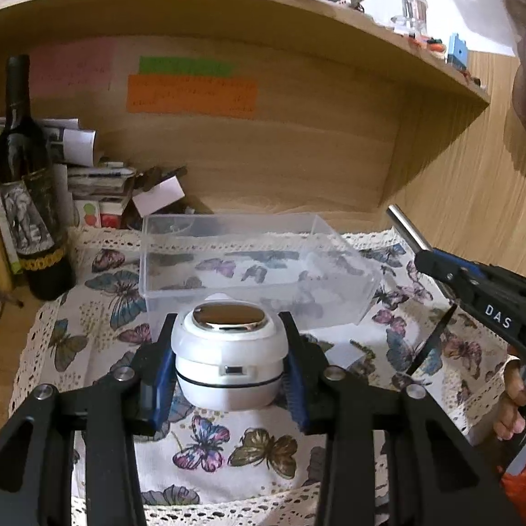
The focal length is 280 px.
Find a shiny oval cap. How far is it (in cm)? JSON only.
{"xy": [229, 315], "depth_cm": 9.6}
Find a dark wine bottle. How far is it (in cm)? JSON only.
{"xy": [27, 192], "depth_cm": 23.0}
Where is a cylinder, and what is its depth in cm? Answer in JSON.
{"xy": [404, 227], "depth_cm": 20.9}
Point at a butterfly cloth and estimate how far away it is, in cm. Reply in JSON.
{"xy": [211, 452], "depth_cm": 17.6}
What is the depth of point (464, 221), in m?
0.338
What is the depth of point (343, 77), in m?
0.403
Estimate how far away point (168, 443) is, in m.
0.179
